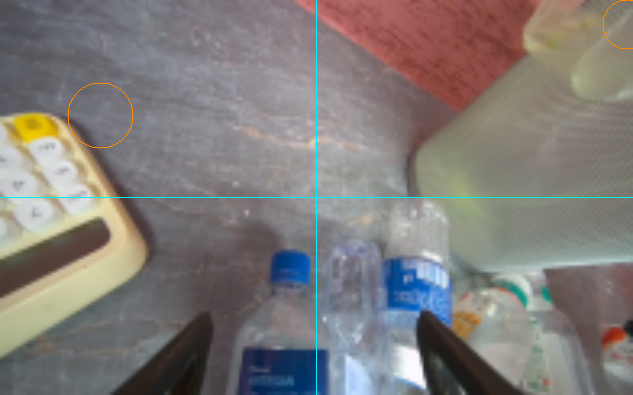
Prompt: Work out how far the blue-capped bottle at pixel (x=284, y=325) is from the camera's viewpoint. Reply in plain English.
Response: Around 135 mm.

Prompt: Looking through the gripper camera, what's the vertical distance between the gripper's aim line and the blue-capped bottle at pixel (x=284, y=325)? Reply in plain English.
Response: I'd say 38 mm down.

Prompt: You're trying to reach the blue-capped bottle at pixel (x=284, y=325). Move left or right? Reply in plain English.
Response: Hmm, left.

